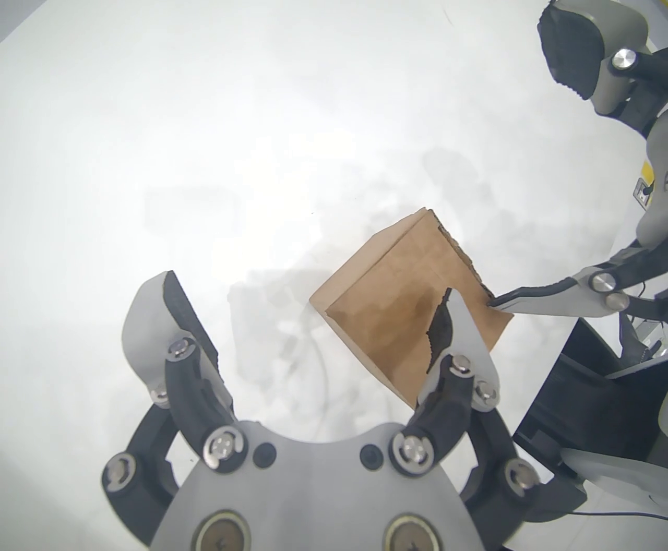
The depth at the point at [521, 133] is 244 mm.
When the point at [311, 56] and the point at [57, 237] are compared by distance to the camera, the closer is the point at [57, 237].
The camera's distance to the point at [293, 71] comes out to 208 mm.
The distance separating the point at [521, 133] and the point at [311, 56] is roughly 223 mm.
